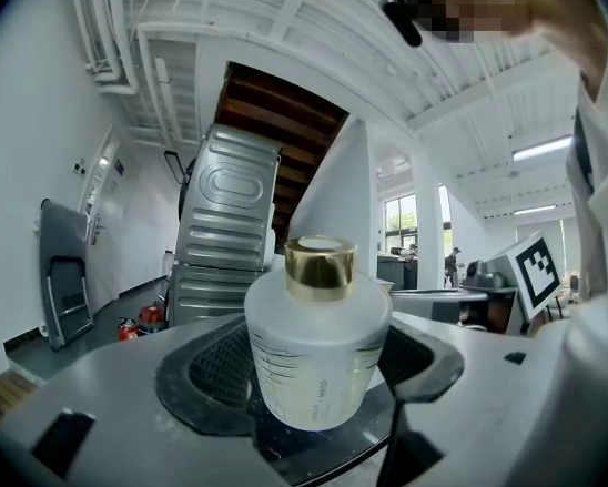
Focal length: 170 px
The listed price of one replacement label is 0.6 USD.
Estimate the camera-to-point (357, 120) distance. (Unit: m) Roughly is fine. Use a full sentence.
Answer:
Seen from the camera, point (357, 120) lies at a depth of 1.5 metres.
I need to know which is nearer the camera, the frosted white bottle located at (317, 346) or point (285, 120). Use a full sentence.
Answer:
Depth-wise, of the frosted white bottle located at (317, 346) and point (285, 120), the nearer is the frosted white bottle located at (317, 346).
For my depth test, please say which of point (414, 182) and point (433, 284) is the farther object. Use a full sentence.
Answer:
Of point (414, 182) and point (433, 284), the more distant from the viewpoint is point (414, 182).
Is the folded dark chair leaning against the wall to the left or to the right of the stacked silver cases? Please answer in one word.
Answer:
Left
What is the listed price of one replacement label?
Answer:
0.6 USD
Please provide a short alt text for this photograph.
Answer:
A frosted bottle with a gold collar stands in front of the camera in a white-walled room with a staircase behind it.
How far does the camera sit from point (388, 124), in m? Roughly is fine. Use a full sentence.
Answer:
The estimated depth of point (388, 124) from the camera is 1.4 metres.
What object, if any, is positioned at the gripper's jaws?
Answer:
A frosted bottle
